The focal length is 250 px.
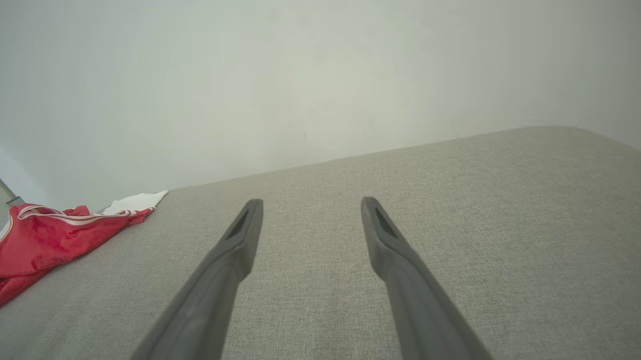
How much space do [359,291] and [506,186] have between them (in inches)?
8.54

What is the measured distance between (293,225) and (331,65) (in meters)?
0.436

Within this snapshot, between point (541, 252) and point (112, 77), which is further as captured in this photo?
point (112, 77)

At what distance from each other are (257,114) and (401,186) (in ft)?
1.556

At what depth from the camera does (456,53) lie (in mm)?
542

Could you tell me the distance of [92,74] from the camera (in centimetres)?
66.7

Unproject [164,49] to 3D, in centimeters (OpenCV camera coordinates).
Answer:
(-39.7, -33.2, 61.2)

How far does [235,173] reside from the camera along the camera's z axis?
0.763m

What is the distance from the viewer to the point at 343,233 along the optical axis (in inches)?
10.78

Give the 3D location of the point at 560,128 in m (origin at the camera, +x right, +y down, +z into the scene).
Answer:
(0.427, -0.089, 0.419)

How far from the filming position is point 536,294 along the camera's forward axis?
17.7 cm

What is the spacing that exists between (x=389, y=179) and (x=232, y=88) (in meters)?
0.497

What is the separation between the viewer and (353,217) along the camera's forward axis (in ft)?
0.966

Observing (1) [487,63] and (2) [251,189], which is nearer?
(2) [251,189]

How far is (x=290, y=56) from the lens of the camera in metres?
0.587

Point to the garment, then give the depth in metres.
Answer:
[49, 235], 0.363 metres

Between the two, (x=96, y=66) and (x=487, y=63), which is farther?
(x=96, y=66)

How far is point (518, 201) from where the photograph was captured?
260 mm
